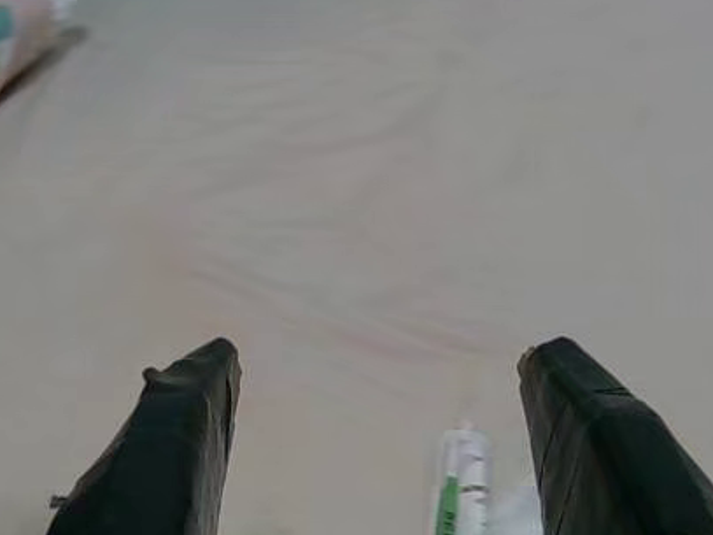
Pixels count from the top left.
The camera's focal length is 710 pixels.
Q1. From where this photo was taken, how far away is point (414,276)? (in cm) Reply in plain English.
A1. In camera coordinates, point (414,276) has a depth of 51.2 cm.

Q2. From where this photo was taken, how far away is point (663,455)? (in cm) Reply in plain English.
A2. In camera coordinates, point (663,455) has a depth of 7.5 cm.

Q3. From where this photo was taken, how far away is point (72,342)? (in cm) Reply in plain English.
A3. In camera coordinates, point (72,342) has a depth of 52.6 cm.

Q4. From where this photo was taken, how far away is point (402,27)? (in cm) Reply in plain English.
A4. In camera coordinates, point (402,27) has a depth of 79.0 cm.

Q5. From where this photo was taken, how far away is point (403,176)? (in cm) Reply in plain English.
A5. In camera coordinates, point (403,176) has a depth of 59.1 cm.

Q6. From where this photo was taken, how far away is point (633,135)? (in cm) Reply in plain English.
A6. In camera coordinates, point (633,135) has a depth of 57.7 cm.

